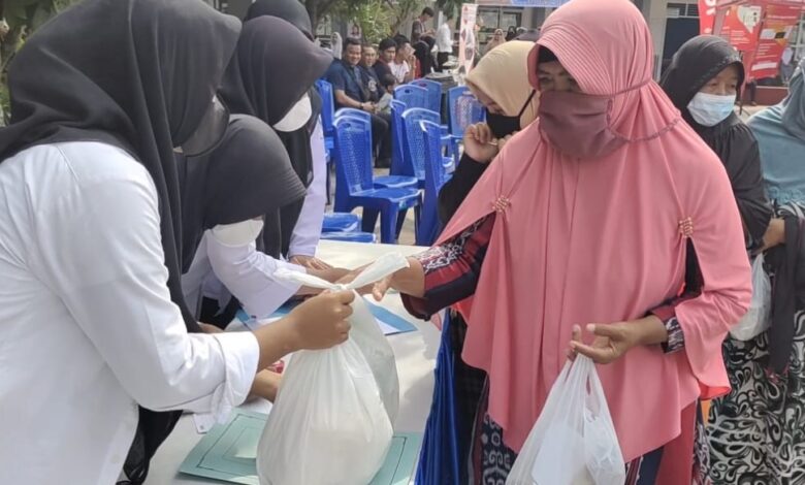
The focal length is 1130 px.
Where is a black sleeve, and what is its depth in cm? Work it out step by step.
Location: (747, 182)
Edges: (736, 126), (760, 243)
Apparent span = √((760 − 736)² + (243 − 126)²) = 119 px
True span ≈ 33.1 cm
Distance from the camera = focal length × true span ÷ apparent span = 1130 × 33.1 ÷ 119 = 314.3 cm
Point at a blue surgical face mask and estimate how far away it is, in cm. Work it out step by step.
Location: (711, 108)
Edges: (688, 110), (734, 105)
Apparent span = √((734 − 688)² + (110 − 105)²) = 46 px
True span ≈ 12.9 cm
Distance from the camera = focal length × true span ÷ apparent span = 1130 × 12.9 ÷ 46 = 316.9 cm
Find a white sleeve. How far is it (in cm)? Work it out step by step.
Location: (137, 300)
Edges: (57, 195), (222, 418)
Apparent span = √((222 − 57)² + (418 − 195)²) = 277 px
True span ≈ 51.3 cm
Distance from the camera = focal length × true span ÷ apparent span = 1130 × 51.3 ÷ 277 = 209.3 cm
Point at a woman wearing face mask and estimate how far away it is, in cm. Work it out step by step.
Location: (280, 111)
Edges: (259, 316), (280, 19)
Apparent span = √((280 − 259)² + (316 − 19)²) = 298 px
True span ≈ 90.0 cm
Distance from the camera = focal length × true span ÷ apparent span = 1130 × 90.0 ÷ 298 = 341.3 cm
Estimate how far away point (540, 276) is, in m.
2.516
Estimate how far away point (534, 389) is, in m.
2.546
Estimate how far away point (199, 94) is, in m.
2.265
